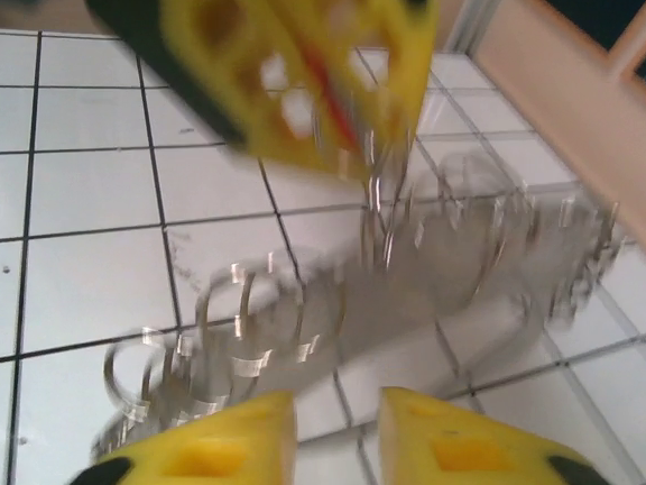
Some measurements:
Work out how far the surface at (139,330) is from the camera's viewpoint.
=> It's 31.1 centimetres away.
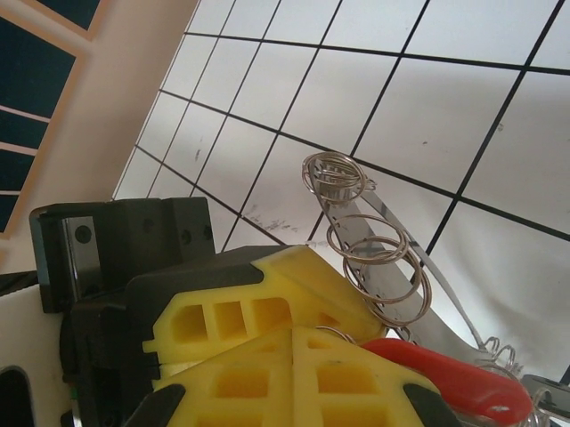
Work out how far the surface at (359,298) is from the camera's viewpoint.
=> It's 10.7 centimetres away.
